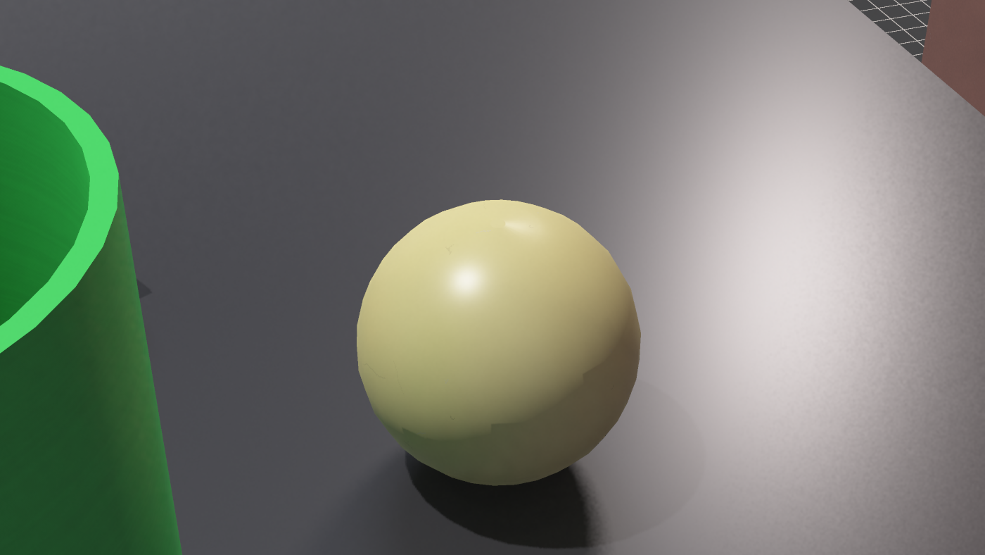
1. Point (860, 244) is it farther from camera than the ball seen at (498, 342)?
Yes.
2. Estimate the camera's range to point (579, 277).
~9.7 inches.
3. Depth of point (104, 370) from the viewer?
~6.5 inches.
4. Now determine: point (613, 549) or point (23, 232), which is farther from the camera?
Point (613, 549).
